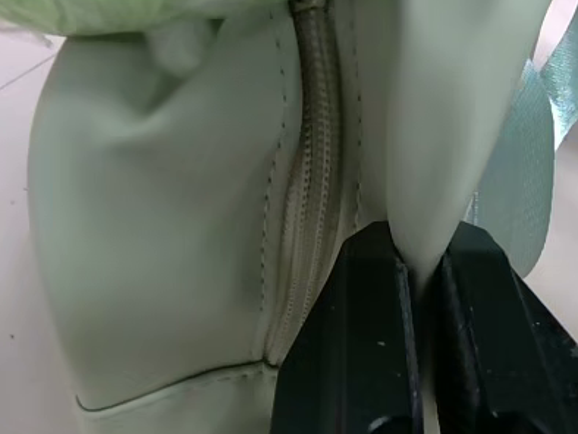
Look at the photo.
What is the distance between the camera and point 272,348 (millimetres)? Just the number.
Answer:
110
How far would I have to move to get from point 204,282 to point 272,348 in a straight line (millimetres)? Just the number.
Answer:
19
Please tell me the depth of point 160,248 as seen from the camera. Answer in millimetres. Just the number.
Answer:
100
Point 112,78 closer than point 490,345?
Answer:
No.
